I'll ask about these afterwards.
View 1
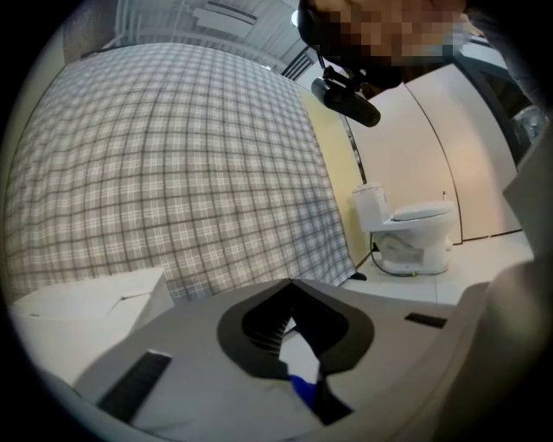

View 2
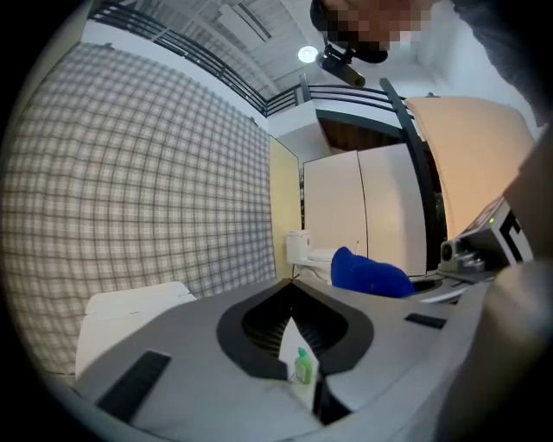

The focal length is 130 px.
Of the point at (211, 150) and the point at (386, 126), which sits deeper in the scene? The point at (386, 126), it's more distant.
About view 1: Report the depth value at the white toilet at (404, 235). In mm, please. 643 mm or so.
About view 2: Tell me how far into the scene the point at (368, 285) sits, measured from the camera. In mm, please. Roughly 102 mm.
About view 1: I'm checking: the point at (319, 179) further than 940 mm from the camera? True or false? false
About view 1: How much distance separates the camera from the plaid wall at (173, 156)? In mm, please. Roughly 316 mm.
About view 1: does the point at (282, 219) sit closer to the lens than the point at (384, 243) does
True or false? true
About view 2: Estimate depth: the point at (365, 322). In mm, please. 46 mm or so.
